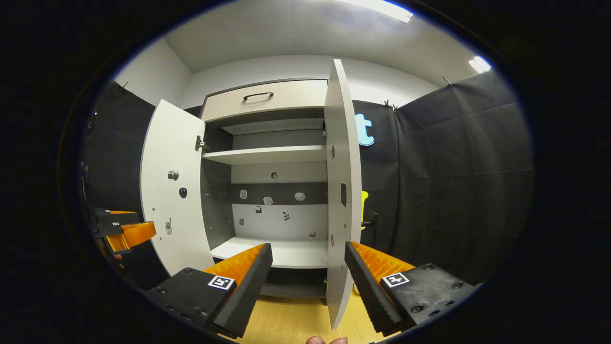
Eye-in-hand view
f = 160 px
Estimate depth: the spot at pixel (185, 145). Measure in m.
0.358
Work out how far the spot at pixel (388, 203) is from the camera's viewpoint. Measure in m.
0.914
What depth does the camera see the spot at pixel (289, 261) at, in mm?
466
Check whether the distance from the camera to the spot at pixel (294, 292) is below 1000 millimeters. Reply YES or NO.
YES
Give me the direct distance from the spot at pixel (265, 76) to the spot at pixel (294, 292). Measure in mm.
1669
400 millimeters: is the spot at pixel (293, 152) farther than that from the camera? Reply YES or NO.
YES
